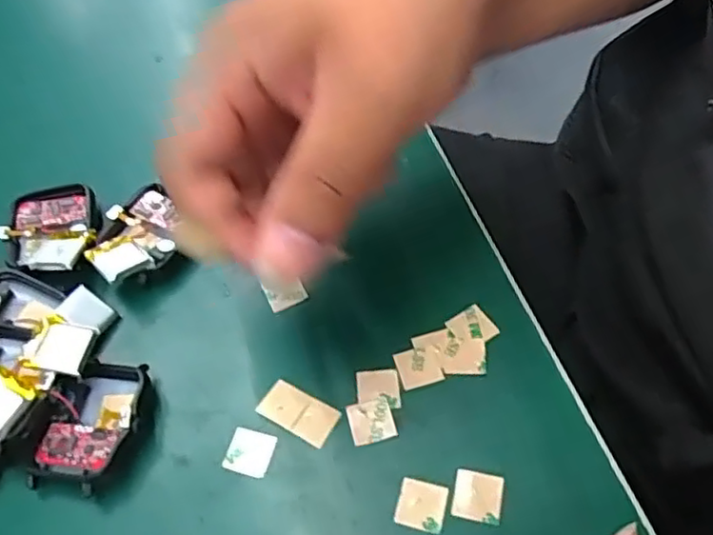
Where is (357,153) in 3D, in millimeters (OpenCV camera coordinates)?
(0, -32, 181)

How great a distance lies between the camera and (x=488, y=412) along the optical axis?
0.748 ft

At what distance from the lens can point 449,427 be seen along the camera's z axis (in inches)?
8.91

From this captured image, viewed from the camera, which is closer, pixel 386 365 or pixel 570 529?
pixel 570 529

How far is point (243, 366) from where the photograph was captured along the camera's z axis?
0.804 feet

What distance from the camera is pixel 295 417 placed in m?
0.233

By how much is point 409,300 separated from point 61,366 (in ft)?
0.431

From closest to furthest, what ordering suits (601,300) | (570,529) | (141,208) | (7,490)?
(570,529), (7,490), (141,208), (601,300)

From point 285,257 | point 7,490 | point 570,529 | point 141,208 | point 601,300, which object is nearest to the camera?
point 285,257

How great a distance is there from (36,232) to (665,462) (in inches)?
11.88

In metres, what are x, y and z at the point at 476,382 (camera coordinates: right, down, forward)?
(0.044, 0.042, 0.235)

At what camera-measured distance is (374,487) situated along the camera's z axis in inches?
8.52

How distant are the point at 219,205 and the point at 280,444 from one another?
0.090 m

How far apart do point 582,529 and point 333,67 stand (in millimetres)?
161

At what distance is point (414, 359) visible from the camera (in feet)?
0.796

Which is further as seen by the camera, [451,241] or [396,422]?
[451,241]

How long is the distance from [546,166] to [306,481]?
0.993 ft

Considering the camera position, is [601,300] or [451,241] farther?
[601,300]

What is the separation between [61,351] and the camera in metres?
0.232

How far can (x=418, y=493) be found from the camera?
0.702 feet

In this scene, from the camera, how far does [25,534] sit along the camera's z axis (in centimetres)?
21.6

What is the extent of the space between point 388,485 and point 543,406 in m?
0.061

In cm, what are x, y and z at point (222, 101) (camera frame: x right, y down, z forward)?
(-4.0, -4.9, 19.0)
